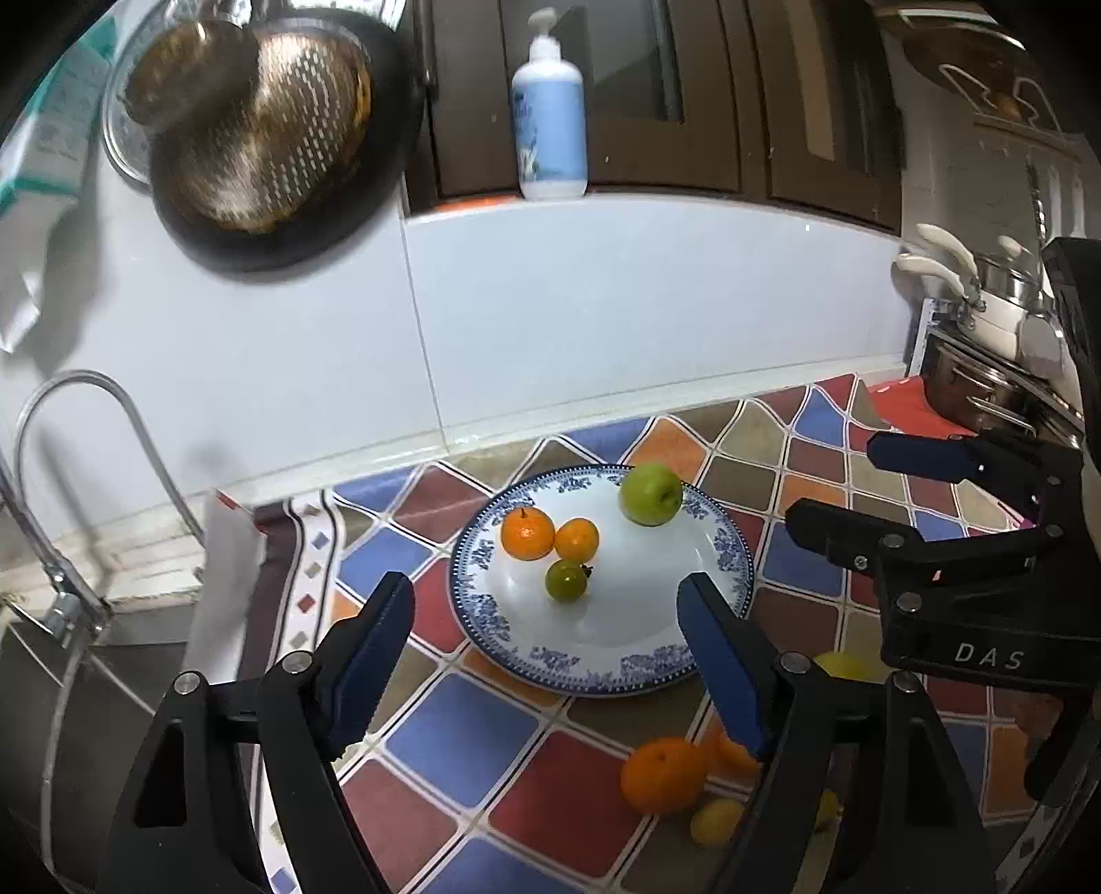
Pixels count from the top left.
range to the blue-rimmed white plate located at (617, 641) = 24.6 centimeters
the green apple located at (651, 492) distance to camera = 30.9 centimeters
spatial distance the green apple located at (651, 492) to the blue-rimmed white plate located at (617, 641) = 11.5 centimeters
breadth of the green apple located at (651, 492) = 4.9 centimeters
